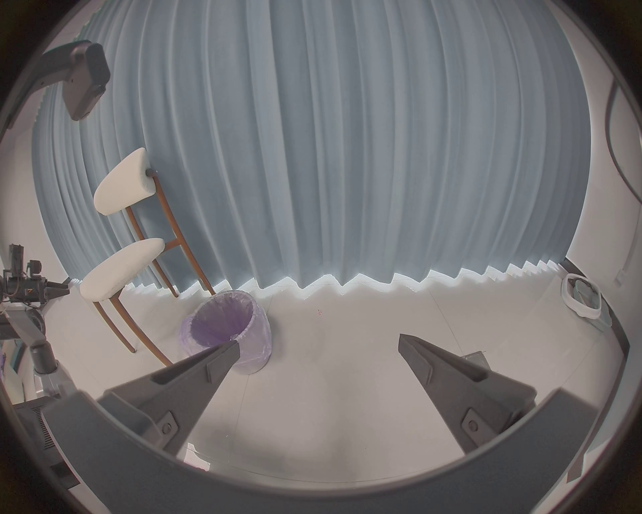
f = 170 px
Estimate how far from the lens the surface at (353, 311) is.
Around 74.9 centimetres.
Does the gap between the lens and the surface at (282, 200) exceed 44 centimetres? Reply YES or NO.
YES
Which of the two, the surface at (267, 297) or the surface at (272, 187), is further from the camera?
The surface at (267, 297) is further.
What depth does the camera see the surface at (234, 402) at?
It's 43.7 centimetres away.
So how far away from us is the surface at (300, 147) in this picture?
Maybe 53.5 centimetres.
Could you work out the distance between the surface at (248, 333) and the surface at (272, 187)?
That's roughly 53.0 centimetres.
